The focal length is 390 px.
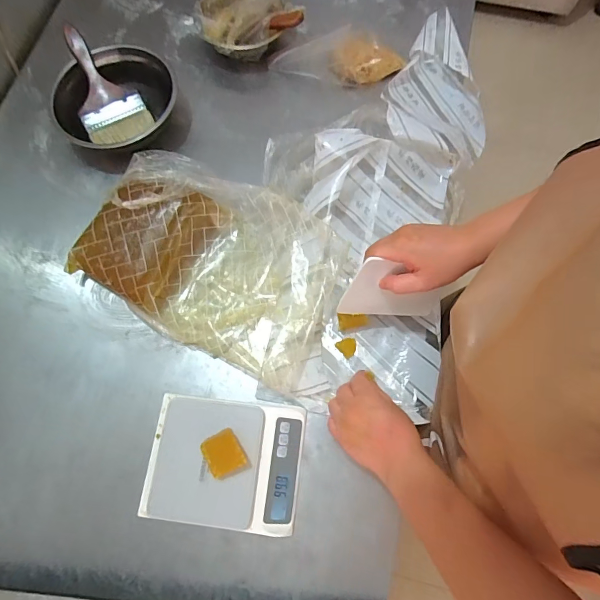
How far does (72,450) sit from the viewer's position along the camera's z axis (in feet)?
1.656

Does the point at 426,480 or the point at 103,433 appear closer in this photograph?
the point at 426,480

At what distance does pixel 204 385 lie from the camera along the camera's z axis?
53.2 centimetres

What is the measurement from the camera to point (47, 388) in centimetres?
52.6

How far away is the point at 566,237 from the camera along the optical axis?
265 mm

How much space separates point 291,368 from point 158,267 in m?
0.226

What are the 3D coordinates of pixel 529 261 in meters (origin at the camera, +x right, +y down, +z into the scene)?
(0.166, -0.028, 0.279)

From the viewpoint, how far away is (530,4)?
5.284ft

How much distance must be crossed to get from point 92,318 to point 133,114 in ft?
1.146

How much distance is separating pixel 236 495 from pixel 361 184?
0.469m

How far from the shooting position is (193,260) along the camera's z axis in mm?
577

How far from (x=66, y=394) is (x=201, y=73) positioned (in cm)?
58.4

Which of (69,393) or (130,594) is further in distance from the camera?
(69,393)

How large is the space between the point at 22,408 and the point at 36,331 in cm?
10.6

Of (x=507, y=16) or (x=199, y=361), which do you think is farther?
(x=507, y=16)

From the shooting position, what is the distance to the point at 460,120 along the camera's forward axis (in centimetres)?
64.7

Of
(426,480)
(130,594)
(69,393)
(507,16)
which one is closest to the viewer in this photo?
(426,480)

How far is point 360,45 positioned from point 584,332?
63.2 cm

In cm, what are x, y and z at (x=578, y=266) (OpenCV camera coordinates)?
(16.9, -2.0, 23.5)

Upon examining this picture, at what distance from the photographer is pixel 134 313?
1.832ft

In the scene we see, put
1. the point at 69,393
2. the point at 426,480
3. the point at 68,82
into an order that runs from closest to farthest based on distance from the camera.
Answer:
the point at 426,480 → the point at 69,393 → the point at 68,82

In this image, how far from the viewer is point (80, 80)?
63.6 centimetres

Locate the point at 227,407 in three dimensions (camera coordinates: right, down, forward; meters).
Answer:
(-0.092, 0.138, 0.494)
